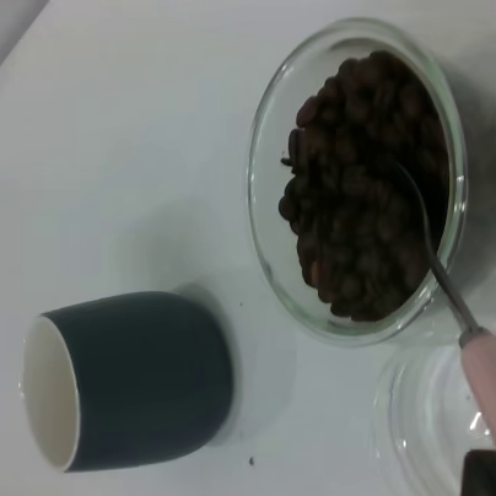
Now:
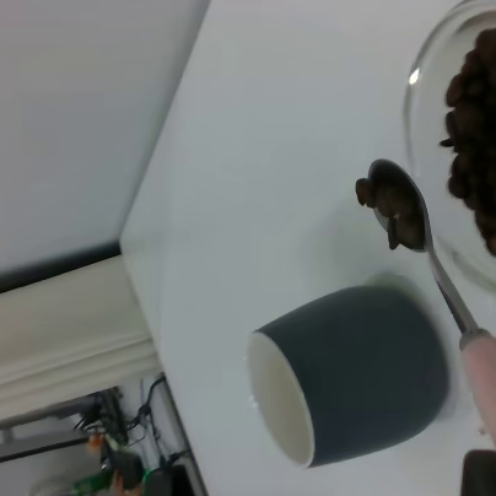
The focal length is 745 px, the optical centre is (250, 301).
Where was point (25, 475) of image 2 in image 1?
out of view
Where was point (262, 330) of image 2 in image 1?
[49, 316]
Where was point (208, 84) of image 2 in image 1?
[49, 47]
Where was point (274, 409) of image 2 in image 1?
[43, 403]
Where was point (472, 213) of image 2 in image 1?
[295, 238]
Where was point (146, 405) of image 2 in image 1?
out of view
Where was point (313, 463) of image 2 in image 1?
[72, 467]
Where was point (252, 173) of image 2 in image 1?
[76, 152]
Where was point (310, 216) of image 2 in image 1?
[127, 211]
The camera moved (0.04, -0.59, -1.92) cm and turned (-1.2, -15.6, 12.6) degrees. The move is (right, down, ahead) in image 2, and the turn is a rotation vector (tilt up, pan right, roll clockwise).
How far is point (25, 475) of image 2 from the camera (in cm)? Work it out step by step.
Match in image 1: out of view, so can't triangulate
Depth by eye ≈ 268.3 cm
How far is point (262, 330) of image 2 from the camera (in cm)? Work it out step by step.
Match in image 1: (49, 316)
Lens distortion: small
Without the rotation = (49, 316) rotated by (1.2, 15.6, -12.6) degrees = (261, 320)
Parallax in y = 320 − 330 = -10 px
Pixels from centre = 320 − 301 = 19 px
Depth = (focal length × move down − pixels from centre × move ahead) ÷ parallax = (745 × (-0.59) − 19 × (-1.92)) ÷ (-10) = (-439.55 − (-36.48)) ÷ (-10) = -403.07 ÷ (-10) = 40.3 cm
